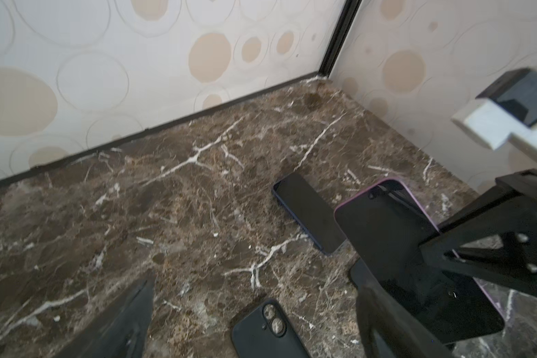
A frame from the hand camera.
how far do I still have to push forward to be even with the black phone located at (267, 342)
103 mm.
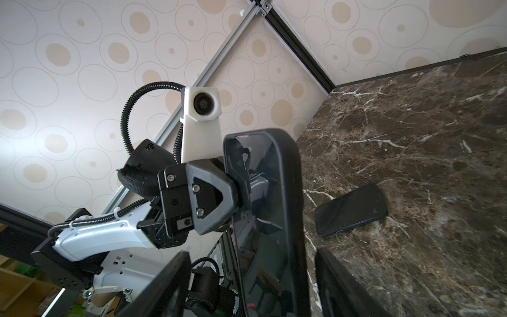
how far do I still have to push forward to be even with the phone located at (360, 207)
211 mm.
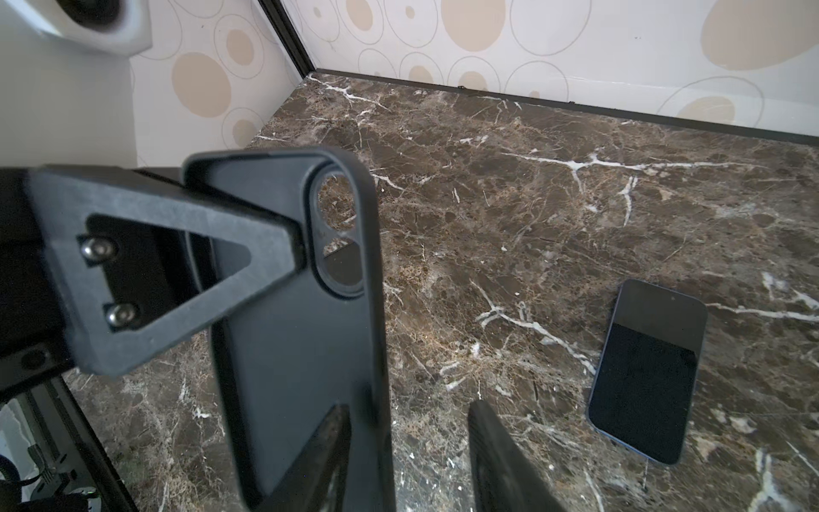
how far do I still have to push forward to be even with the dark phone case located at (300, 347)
16 mm.
